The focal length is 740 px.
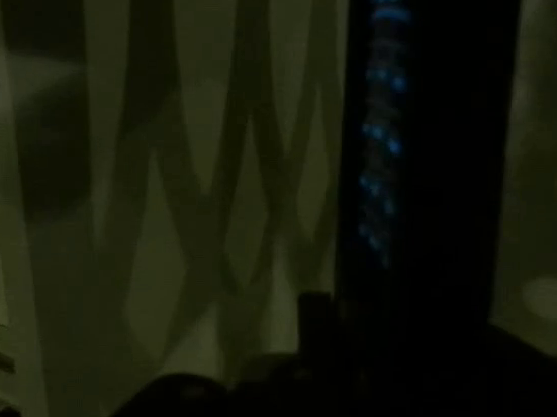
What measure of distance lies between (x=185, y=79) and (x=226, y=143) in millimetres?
40

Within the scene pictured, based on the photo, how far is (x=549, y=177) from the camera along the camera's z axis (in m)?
0.363

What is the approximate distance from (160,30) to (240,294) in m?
0.129

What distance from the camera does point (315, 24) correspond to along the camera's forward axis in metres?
0.325

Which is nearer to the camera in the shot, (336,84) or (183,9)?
(183,9)

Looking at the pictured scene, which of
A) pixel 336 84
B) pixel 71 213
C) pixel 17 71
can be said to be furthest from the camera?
pixel 336 84

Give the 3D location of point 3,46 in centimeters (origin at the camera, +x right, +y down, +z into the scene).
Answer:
(-6.8, -4.0, 18.2)

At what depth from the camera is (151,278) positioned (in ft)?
0.841

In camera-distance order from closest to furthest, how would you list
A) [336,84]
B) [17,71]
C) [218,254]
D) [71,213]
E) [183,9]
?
[17,71] < [71,213] < [183,9] < [218,254] < [336,84]

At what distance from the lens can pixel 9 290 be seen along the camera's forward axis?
0.692 ft

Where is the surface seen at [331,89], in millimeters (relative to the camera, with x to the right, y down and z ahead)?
(24, -56, 352)

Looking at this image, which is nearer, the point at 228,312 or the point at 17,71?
the point at 17,71

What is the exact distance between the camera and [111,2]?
0.689 ft

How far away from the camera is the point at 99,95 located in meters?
0.214

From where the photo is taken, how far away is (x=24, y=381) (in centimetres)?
22.2

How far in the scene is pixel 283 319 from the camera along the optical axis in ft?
1.205

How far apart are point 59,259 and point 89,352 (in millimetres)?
37

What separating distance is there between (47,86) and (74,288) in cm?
6.2

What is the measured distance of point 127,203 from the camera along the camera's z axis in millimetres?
236

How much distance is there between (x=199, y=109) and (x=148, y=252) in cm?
5.4

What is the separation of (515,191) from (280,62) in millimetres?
145

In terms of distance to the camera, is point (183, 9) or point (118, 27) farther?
point (183, 9)

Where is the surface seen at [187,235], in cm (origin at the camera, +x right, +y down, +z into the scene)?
(-3.4, 1.0, 27.1)
